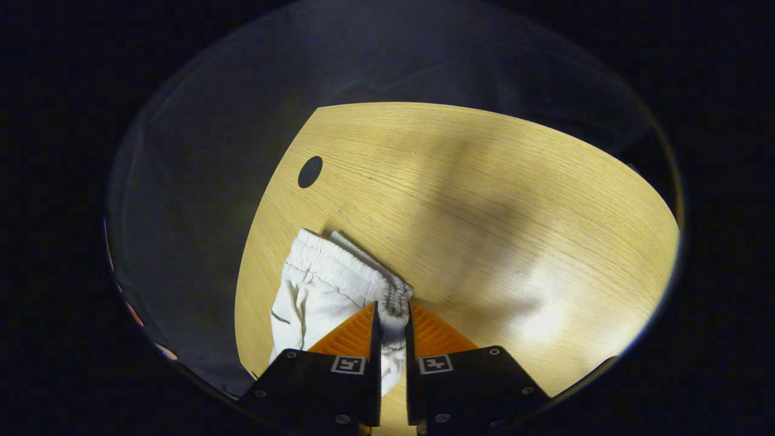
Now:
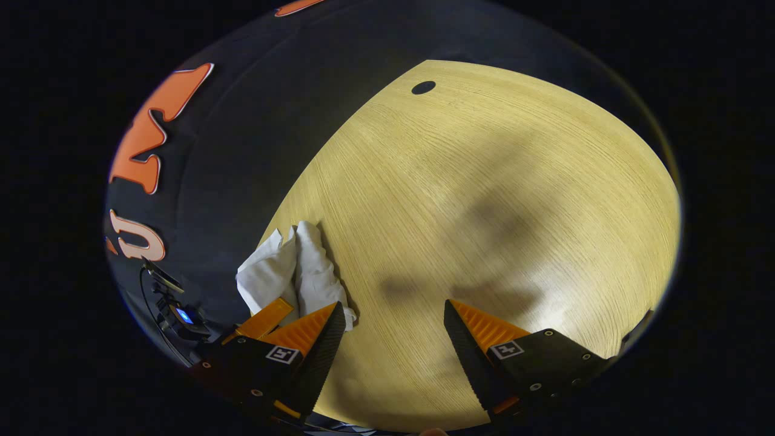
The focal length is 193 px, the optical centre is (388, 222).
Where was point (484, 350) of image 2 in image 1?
on the gripper
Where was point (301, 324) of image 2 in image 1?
on the gripper
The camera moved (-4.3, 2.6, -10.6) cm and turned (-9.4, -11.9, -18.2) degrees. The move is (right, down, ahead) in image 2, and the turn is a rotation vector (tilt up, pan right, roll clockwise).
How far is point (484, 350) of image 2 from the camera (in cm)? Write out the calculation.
In image 1: it moves with the camera, so can't triangulate
Estimated depth ≈ 6.8 cm
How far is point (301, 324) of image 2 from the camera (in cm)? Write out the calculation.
In image 1: it moves with the camera, so can't triangulate
Estimated depth ≈ 10.2 cm
